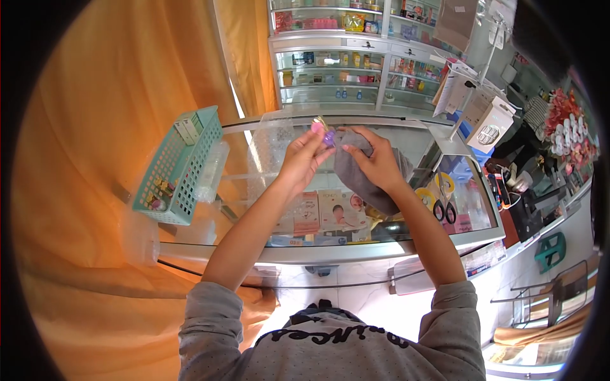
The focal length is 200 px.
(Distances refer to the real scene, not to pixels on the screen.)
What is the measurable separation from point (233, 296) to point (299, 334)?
11.4 centimetres

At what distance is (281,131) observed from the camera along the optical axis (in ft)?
1.47

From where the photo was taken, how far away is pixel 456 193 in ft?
1.74

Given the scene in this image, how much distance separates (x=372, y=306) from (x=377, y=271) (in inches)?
9.84

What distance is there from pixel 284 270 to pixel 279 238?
1.01 meters

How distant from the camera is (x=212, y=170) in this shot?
0.37 m

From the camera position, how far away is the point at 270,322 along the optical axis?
93.3cm

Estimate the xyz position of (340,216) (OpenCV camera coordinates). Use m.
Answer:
(0.090, 0.030, 0.546)

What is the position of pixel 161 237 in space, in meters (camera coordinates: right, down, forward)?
(-0.512, 0.111, 0.530)

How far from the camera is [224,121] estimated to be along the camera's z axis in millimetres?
637

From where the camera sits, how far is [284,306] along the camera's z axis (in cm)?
118.0

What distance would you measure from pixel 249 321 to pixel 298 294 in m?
0.49

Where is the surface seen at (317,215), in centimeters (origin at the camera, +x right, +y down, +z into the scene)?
(2.4, 2.8, 54.9)

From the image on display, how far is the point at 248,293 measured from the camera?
100.9 cm

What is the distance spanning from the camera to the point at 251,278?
108.2 cm

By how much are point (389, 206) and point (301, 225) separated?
273 millimetres

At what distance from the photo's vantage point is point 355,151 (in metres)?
0.30

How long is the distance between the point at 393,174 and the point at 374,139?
63 millimetres
